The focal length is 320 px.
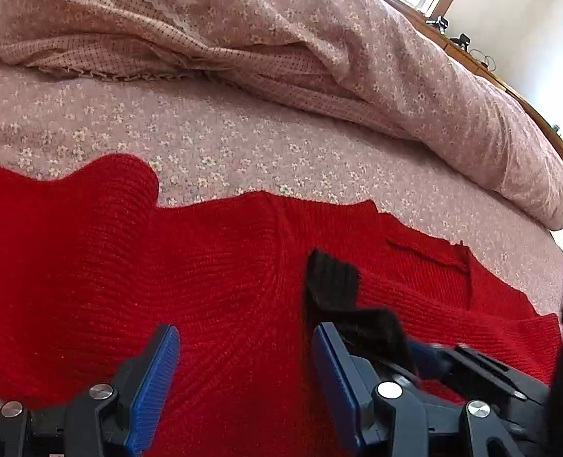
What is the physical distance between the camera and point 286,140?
1.046ft

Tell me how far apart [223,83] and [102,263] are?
0.31 meters

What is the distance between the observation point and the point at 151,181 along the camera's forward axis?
155 mm

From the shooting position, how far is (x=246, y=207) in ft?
0.71

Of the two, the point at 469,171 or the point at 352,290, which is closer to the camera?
the point at 352,290

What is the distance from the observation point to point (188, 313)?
14.8 cm

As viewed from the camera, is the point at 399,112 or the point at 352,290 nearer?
the point at 352,290

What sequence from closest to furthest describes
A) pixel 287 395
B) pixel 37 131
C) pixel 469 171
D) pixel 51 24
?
pixel 287 395
pixel 37 131
pixel 51 24
pixel 469 171

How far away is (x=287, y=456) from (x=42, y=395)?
4.42 inches

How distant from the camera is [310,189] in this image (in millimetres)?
282

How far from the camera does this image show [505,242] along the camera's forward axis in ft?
1.39

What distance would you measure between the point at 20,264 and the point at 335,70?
13.50 inches

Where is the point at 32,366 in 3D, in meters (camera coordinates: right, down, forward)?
(-0.104, 0.058, 0.093)

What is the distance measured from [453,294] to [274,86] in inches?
11.68

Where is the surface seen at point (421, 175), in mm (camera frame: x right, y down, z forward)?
(198, -77, 414)

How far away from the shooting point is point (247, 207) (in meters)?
0.22

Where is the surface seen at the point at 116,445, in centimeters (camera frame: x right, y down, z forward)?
(-3.8, 5.1, 5.4)

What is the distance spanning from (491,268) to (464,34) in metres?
2.62

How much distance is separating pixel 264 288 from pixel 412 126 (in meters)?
0.34

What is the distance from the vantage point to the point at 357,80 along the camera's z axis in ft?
1.11

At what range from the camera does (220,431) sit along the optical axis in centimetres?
11.3

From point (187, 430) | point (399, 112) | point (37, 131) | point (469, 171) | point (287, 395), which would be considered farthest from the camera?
point (469, 171)
